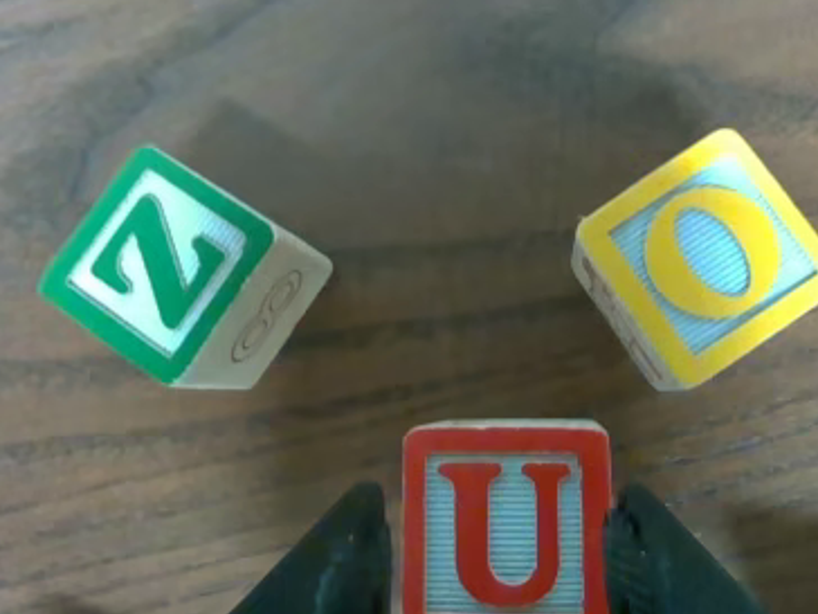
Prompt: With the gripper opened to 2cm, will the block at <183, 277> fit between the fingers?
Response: Nope

